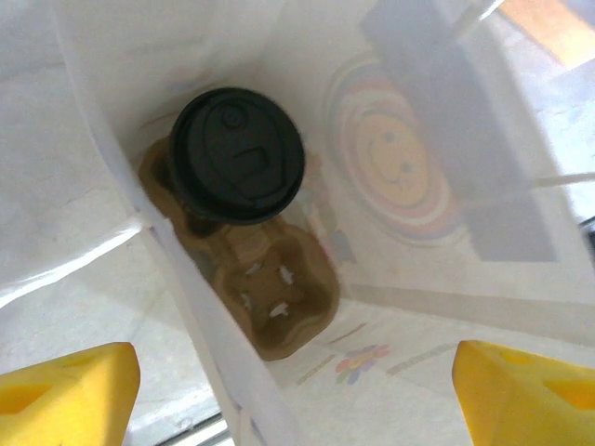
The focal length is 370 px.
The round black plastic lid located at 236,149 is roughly 82 mm across.
